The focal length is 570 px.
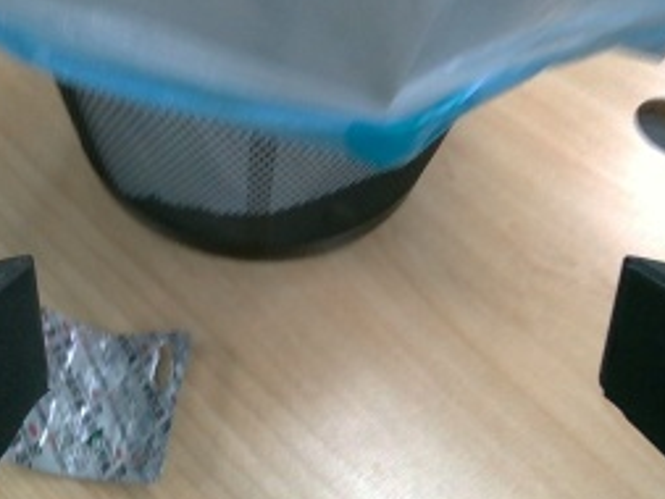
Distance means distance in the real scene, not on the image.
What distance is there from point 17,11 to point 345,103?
89 mm

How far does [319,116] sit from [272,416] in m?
0.15

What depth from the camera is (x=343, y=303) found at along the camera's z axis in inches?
10.41

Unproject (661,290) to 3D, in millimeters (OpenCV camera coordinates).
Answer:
(46, 6, 86)

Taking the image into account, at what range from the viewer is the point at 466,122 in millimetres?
336

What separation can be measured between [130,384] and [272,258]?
88 mm

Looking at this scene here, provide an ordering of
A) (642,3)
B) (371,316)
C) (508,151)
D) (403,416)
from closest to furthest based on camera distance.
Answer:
1. (642,3)
2. (403,416)
3. (371,316)
4. (508,151)

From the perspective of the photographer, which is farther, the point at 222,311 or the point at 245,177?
the point at 222,311

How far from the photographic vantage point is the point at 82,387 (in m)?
0.22

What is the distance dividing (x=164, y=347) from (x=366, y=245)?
11.2 cm

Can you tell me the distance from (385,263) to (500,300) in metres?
0.06

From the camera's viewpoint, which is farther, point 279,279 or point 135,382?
point 279,279

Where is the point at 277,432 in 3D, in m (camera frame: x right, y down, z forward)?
(-0.023, 0.074, 0.231)

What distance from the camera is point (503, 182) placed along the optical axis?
31.6 centimetres

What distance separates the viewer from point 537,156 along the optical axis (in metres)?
0.33

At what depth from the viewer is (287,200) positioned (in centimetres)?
24.1

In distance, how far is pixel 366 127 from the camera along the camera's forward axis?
0.414ft

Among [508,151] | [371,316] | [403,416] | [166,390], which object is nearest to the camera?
[166,390]

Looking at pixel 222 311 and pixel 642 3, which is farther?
pixel 222 311

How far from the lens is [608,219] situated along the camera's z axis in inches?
12.33

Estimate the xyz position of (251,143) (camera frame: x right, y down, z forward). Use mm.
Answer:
(-29, -37, 198)

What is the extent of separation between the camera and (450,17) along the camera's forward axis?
0.406ft

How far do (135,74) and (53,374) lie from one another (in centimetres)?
13.5
